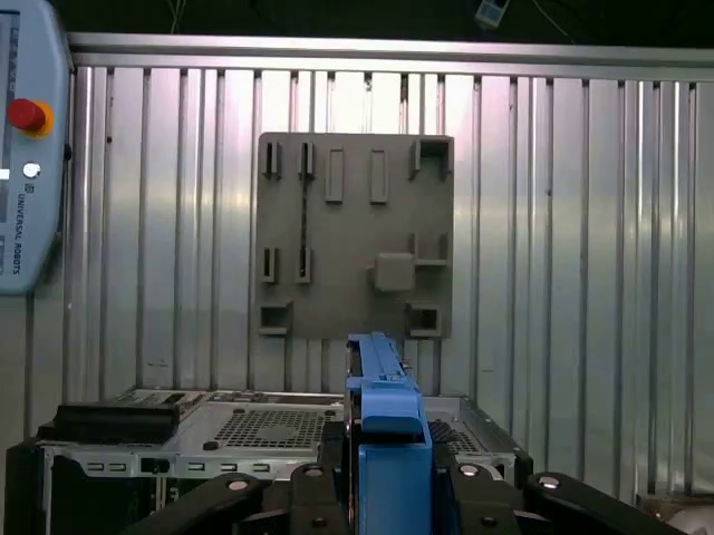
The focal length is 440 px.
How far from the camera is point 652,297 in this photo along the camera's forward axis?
482mm

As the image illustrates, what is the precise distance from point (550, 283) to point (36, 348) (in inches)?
22.11

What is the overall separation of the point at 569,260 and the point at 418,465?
0.421 metres

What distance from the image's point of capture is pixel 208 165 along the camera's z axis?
47.7 centimetres

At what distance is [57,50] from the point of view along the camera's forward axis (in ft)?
1.434

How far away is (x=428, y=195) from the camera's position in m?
0.471

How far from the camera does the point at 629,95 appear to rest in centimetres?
48.5

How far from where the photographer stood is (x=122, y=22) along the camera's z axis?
4.364ft

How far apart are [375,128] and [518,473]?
35.6 cm

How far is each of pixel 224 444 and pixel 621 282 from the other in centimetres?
43.5

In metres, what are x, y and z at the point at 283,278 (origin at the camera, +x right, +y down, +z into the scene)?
(-0.074, 0.006, 0.468)

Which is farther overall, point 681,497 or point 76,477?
point 681,497

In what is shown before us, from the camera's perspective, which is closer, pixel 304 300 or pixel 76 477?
pixel 76 477

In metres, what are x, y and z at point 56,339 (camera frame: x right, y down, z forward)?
(-0.322, 0.072, 0.473)

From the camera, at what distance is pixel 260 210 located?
471 mm

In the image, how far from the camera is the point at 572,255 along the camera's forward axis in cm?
48.1

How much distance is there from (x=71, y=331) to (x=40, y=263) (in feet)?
0.266

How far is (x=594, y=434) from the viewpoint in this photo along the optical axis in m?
0.478

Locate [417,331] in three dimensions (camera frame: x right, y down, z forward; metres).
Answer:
(0.062, 0.058, 0.434)

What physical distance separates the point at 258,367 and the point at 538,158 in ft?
1.244

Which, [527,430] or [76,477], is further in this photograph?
[527,430]
